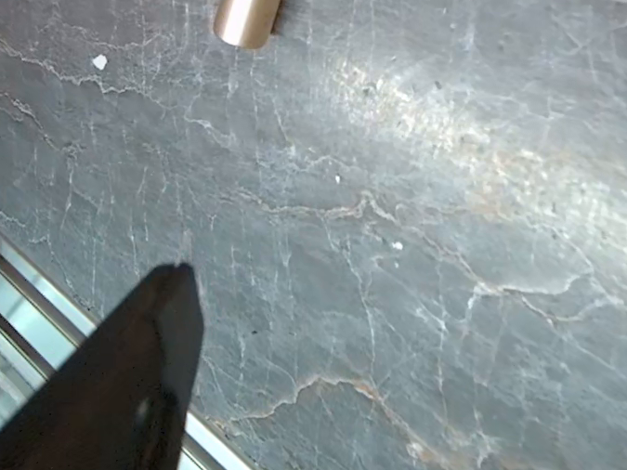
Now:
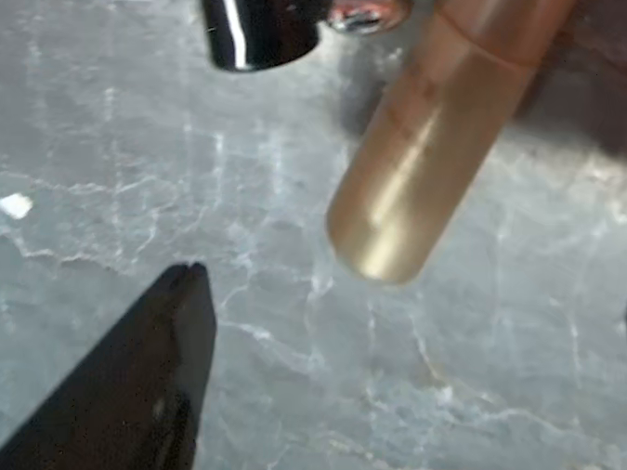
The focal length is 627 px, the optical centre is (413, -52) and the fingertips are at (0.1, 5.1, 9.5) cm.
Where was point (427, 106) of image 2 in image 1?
out of view
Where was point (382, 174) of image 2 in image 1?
out of view
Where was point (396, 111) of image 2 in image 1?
out of view
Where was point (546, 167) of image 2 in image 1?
out of view
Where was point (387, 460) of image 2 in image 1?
[268, 203]
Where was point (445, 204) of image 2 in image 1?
[267, 7]
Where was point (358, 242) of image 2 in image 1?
[223, 23]
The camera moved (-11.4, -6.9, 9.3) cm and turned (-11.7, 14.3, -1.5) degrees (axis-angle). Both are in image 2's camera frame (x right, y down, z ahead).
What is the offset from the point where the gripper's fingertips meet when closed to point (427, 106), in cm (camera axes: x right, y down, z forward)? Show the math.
Same point in image 1: out of view, so can't triangulate
Depth ≈ 10.1 cm
Right of the camera = (x − centre x) × depth ÷ focal length = (427 − 413) × 10.1 ÷ 627 = 0.2 cm
Down from the camera = (y − centre y) × depth ÷ focal length = (106 − (-52)) × 10.1 ÷ 627 = 2.5 cm
Offset = (right, down, depth) − fingertips = (0.2, 2.5, 10.1) − (0.1, 5.1, 9.5) = (0.1, -2.6, 0.6) cm
Would closing now pinch that exact spot? no
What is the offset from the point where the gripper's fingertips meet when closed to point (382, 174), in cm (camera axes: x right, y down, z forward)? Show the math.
Same point in image 1: out of view, so can't triangulate
Depth ≈ 10.6 cm
Right of the camera ≈ -0.5 cm
Down from the camera ≈ 3.6 cm
Offset = (right, down, depth) − fingertips = (-0.5, 3.6, 10.6) − (0.1, 5.1, 9.5) = (-0.6, -1.5, 1.1) cm
Would closing now pinch that exact spot? no
